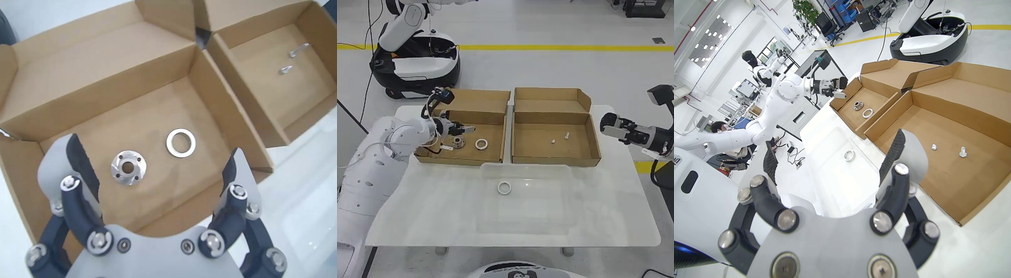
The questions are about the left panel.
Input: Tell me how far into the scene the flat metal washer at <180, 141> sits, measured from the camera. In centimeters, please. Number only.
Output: 27
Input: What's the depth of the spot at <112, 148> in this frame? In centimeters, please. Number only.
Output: 24
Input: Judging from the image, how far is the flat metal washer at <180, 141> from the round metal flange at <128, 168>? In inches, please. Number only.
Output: 4
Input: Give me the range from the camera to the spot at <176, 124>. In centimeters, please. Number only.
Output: 27
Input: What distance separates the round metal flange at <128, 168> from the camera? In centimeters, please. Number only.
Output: 24
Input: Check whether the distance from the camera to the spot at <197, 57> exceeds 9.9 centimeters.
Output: Yes.
